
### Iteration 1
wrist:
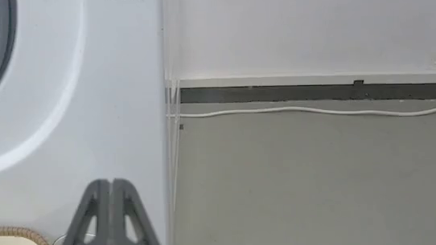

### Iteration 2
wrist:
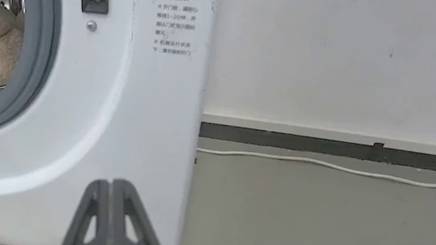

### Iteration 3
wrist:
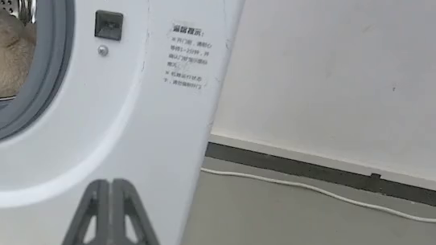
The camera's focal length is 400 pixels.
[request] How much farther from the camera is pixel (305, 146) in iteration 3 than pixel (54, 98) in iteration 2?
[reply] 59 centimetres.
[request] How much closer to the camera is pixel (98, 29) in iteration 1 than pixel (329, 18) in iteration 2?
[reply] 51 centimetres.
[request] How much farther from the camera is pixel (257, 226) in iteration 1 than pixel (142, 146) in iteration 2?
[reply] 35 centimetres.
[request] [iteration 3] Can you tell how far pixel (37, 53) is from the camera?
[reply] 33 centimetres.
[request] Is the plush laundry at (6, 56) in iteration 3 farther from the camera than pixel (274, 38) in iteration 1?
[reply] No.
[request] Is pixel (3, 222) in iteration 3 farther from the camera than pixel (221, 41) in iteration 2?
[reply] No.
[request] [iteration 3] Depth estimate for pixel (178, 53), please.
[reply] 30 centimetres.
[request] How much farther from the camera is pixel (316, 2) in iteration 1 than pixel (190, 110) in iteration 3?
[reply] 56 centimetres.
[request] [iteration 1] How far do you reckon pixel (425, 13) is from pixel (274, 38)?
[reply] 28 centimetres.
